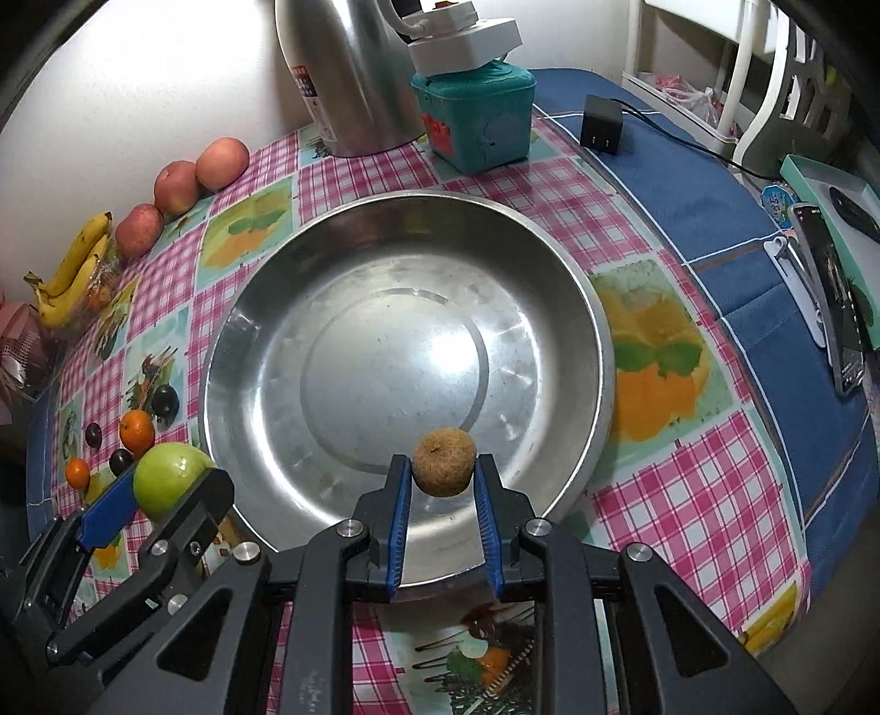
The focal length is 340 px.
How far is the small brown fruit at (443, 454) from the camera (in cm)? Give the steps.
True size ~ 2.6 cm
Edge pixels: (437, 497), (447, 427)
Size in the image = sqrt((447 - 437)**2 + (497 - 427)**2) = 71 px
Distance = focal length * true size / size in the image = 340 * 2.6 / 71 = 12.5 cm
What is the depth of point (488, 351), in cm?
18.8
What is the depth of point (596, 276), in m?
0.20
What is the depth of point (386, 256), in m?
0.22
